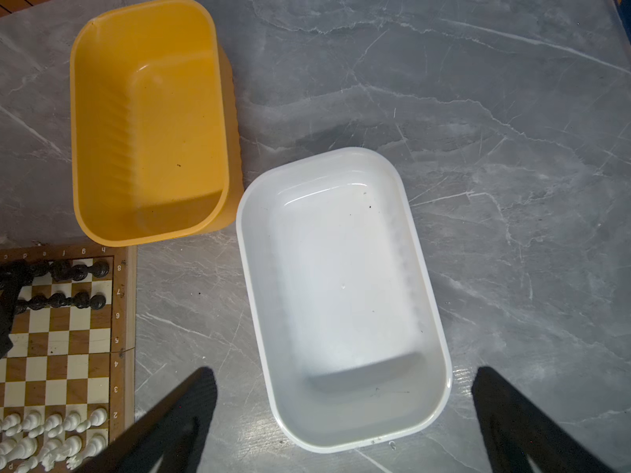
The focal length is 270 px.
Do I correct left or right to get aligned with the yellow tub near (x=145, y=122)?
Left!
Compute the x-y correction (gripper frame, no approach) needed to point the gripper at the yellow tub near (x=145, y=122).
Shift 25.1 centimetres to the left and 4.6 centimetres up.
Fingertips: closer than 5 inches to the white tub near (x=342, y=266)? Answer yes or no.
no
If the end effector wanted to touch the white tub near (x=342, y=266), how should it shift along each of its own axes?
Using the gripper's own axes, the move from the fingertips to the white tub near (x=342, y=266) is 0.3 centimetres to the right, 8.7 centimetres down and 19.3 centimetres forward.
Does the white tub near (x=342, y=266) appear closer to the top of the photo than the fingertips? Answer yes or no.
Yes.
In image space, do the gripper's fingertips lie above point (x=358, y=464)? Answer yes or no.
Yes.
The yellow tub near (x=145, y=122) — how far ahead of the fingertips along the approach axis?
I'd say 30.6 centimetres.
